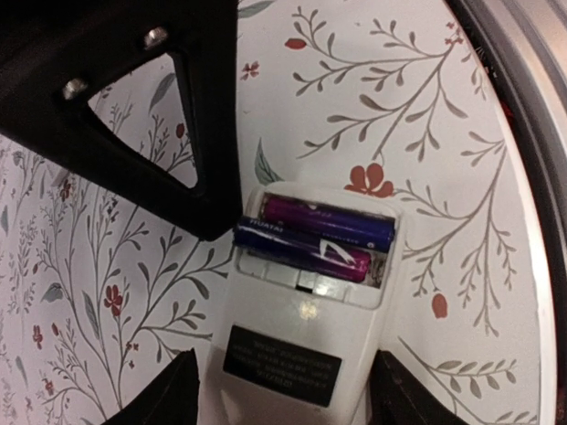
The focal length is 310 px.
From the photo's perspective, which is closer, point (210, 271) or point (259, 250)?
point (259, 250)

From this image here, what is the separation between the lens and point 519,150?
0.313 feet

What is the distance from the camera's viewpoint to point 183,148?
0.142m

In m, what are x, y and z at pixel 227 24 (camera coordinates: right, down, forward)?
(-0.013, -0.043, 0.062)

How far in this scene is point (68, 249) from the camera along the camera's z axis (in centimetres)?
15.8

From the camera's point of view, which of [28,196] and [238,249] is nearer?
[238,249]

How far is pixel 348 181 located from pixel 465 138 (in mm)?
48

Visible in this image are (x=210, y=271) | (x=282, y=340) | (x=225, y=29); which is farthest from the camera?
(x=210, y=271)

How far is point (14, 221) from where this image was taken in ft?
0.639

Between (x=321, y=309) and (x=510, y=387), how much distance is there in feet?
0.252

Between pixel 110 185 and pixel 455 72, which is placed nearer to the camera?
pixel 110 185

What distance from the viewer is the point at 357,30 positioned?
12.5 cm

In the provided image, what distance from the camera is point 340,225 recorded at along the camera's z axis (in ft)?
0.305

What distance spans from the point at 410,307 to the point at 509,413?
0.059 m

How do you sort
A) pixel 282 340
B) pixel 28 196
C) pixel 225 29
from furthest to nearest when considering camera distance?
pixel 28 196
pixel 282 340
pixel 225 29

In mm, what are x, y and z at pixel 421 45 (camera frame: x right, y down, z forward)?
(60, -73, 114)

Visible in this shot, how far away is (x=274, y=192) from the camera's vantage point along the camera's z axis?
10.8 cm

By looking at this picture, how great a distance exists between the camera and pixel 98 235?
0.151 metres

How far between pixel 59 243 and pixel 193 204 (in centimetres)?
14.0

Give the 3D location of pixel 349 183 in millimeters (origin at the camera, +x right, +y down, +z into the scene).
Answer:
(24, -11, 113)

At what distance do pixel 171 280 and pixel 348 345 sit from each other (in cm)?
8.2

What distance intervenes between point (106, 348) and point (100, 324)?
0.043 ft

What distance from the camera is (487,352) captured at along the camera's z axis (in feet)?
0.274
